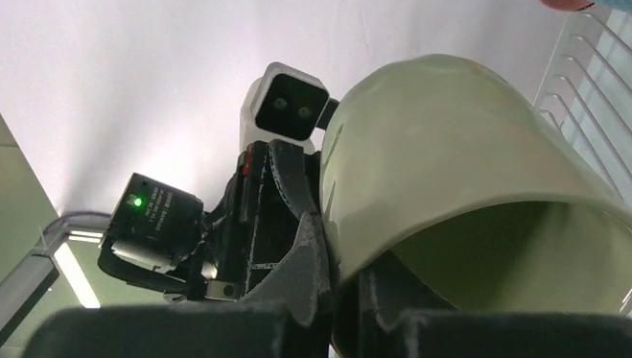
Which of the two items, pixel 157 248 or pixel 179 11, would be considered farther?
pixel 179 11

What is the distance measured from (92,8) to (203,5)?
17.2 centimetres

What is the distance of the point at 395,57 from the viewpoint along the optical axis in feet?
1.94

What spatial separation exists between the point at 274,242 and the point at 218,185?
61.0 centimetres

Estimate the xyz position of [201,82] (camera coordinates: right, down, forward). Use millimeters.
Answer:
(-180, -155, 675)

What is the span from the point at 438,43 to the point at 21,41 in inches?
25.56

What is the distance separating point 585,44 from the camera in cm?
46.5

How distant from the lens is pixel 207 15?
60.2 cm

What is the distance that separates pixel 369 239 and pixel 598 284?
0.08 meters

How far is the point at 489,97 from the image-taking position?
0.385 feet

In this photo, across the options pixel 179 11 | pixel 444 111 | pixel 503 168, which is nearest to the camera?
pixel 503 168

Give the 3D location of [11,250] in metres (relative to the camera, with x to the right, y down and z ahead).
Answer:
(-0.870, 0.206, 1.258)

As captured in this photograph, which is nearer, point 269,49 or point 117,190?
point 269,49

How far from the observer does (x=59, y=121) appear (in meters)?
0.78

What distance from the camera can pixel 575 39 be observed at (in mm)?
472

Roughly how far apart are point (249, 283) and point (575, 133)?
464 millimetres

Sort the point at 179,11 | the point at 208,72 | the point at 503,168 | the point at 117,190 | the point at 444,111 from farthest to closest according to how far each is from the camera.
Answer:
1. the point at 117,190
2. the point at 208,72
3. the point at 179,11
4. the point at 444,111
5. the point at 503,168

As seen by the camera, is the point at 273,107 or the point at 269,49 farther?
the point at 269,49

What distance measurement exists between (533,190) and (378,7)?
52.1 cm

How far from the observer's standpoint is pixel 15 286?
0.69 metres

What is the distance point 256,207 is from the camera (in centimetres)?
24.3

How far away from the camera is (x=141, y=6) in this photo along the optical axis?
2.005 ft

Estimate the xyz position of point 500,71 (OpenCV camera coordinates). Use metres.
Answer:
(0.268, -0.156, 0.575)
